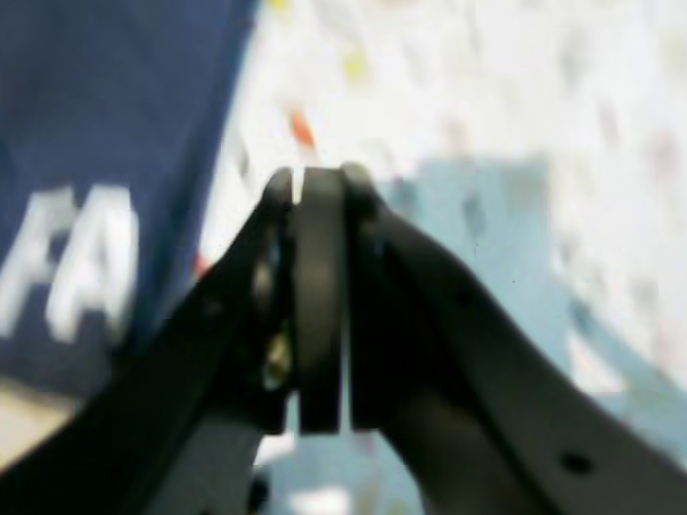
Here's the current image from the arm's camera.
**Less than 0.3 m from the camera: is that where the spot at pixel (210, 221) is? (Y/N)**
Y

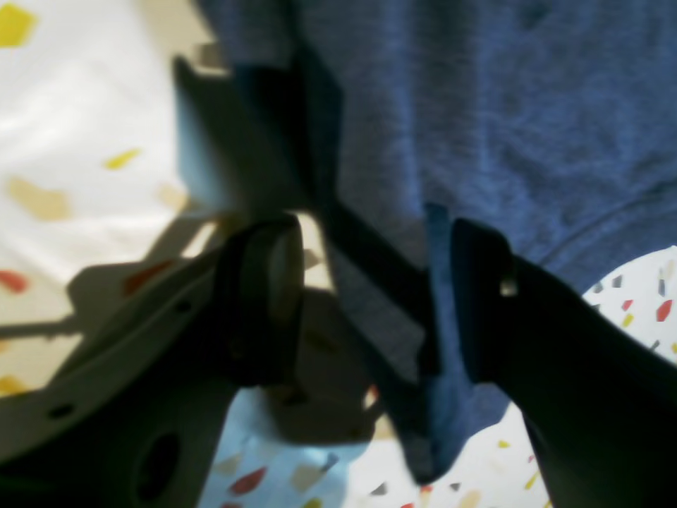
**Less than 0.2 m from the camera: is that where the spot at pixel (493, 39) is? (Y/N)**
Y

